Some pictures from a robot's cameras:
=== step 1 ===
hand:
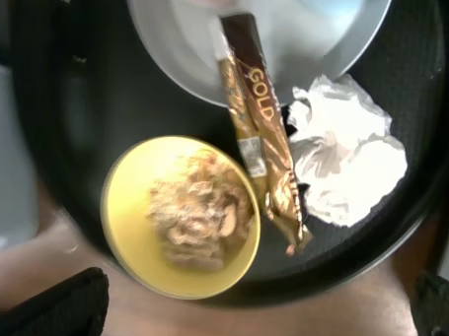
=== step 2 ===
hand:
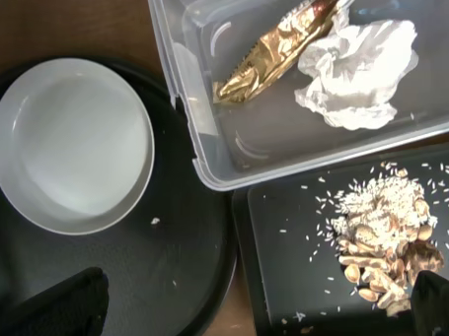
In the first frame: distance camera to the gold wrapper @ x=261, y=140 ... 22.0 cm
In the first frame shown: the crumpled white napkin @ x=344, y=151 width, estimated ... 6.5 cm
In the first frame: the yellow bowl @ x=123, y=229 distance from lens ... 25.7 cm
